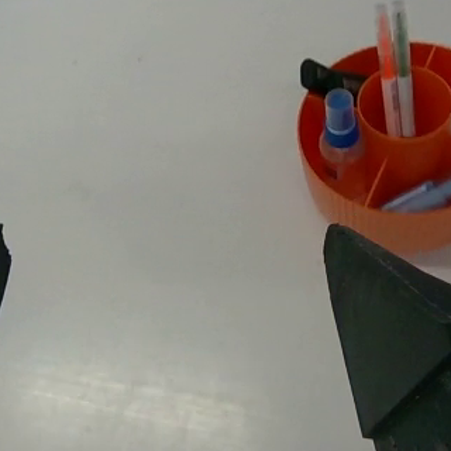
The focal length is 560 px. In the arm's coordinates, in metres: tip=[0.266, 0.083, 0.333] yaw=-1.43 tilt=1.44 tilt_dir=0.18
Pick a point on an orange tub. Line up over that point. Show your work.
Orange tub: at (437, 148)
Where the gripper would land: (303, 413)
Error right in the picture ≈ 0.118 m
Error up in the picture ≈ 0.149 m
Picture right, in the arm's axes = (cos(yaw), sin(yaw)) = (cos(-1.43), sin(-1.43)) = (0.140, -0.990)
Picture up, in the arm's axes = (-sin(yaw), cos(yaw)) = (0.990, 0.140)
Move = error right × picture right + error up × picture up = 0.118 × (0.140, -0.990) + 0.149 × (0.990, 0.140) = (0.164, -0.096) m
New position = tip + move = (0.266, 0.083) + (0.164, -0.096) = (0.430, -0.013) m
Distance to move = √(0.164² + (-0.096)²) = 0.190 m
Lined up before moving (within 0.02 m)? 0.190 ≥ 0.02, so no
